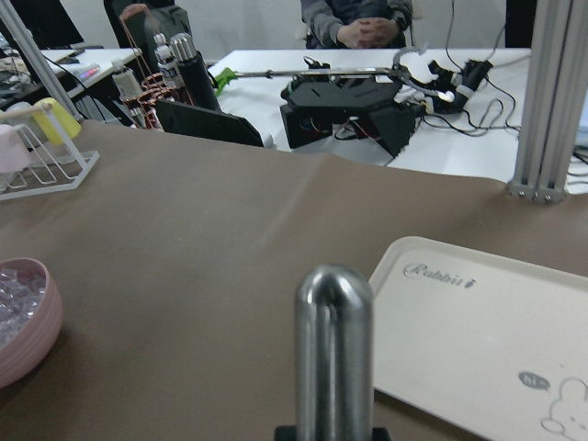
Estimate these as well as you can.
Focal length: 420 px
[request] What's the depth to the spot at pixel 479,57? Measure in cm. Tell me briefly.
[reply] Roughly 115.0 cm.
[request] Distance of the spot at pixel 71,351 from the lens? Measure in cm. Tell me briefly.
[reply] Depth: 59.7 cm.
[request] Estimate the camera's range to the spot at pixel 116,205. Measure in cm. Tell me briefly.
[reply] Somewhere near 85.1 cm.
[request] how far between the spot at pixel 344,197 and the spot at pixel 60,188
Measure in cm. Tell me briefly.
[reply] Looks like 65.8 cm.
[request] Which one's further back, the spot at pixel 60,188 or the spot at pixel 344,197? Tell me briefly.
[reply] I think the spot at pixel 60,188.
